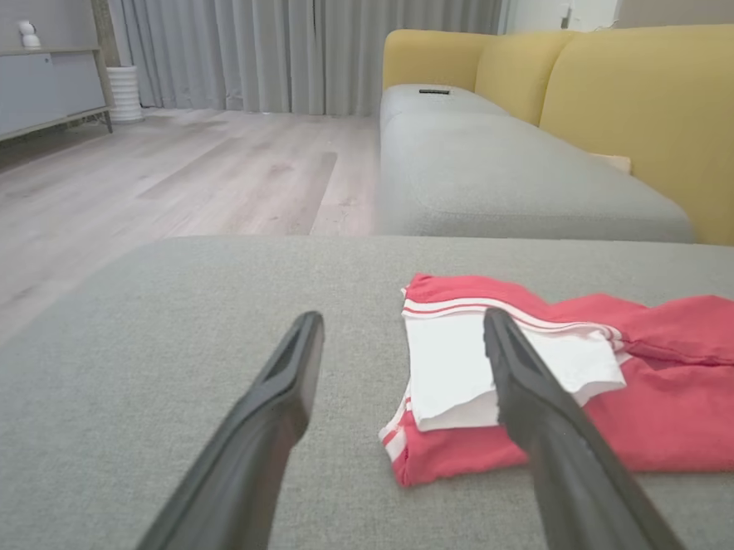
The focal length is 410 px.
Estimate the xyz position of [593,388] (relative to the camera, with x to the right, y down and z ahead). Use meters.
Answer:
(0.127, 0.064, 0.215)

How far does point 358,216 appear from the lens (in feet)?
5.080

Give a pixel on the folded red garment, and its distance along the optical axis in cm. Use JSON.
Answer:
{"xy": [700, 411], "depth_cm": 23.0}

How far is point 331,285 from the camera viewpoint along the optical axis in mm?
377

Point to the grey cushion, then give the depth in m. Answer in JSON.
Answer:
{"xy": [119, 345], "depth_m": 0.316}

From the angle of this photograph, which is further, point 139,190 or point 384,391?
point 139,190

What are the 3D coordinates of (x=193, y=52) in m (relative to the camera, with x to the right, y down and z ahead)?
(-1.457, -1.883, 3.547)

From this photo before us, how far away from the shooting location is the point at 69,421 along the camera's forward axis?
10.00 inches

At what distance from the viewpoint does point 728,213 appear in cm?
67.8

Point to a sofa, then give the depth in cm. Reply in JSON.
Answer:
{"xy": [517, 177], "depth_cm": 76.7}

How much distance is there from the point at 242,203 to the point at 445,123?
0.857m

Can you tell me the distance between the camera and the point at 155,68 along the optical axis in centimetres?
361.3

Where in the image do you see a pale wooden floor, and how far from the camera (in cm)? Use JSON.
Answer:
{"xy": [119, 187], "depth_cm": 180.7}

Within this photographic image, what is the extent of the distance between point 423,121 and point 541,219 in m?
0.740

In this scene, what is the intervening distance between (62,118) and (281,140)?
1.166 meters

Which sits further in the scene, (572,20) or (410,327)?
(572,20)

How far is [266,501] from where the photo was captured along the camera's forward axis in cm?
6.8

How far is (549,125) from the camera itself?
150.6 centimetres

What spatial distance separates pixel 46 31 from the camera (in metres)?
2.592

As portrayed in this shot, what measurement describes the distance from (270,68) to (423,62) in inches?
60.77
